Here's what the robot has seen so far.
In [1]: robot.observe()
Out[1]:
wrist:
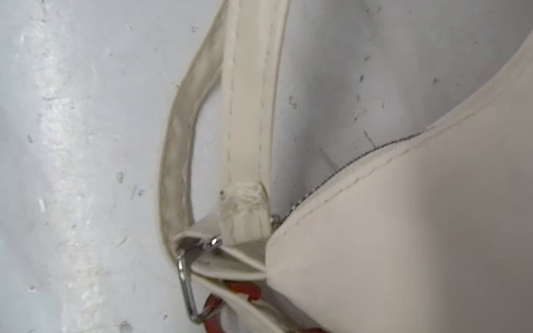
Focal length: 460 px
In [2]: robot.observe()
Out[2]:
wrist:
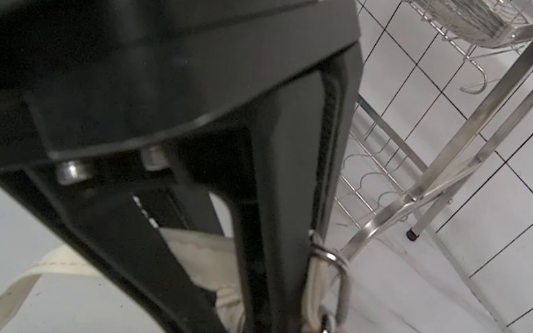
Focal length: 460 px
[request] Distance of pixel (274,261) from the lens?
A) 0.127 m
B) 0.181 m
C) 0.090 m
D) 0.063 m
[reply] C
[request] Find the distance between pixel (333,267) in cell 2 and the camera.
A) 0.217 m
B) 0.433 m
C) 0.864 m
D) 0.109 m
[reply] D
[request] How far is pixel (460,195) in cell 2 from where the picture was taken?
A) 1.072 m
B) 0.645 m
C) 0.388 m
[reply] B
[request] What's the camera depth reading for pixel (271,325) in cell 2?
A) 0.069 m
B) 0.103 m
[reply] B
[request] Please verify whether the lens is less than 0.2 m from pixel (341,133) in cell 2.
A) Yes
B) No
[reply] A
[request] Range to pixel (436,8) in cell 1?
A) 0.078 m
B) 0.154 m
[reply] B
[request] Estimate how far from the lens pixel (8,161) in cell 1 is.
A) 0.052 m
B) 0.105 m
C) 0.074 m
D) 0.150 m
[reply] D
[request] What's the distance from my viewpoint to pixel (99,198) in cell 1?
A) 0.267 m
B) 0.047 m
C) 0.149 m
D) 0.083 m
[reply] C
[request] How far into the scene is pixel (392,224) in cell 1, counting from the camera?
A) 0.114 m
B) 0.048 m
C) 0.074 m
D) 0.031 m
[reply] A
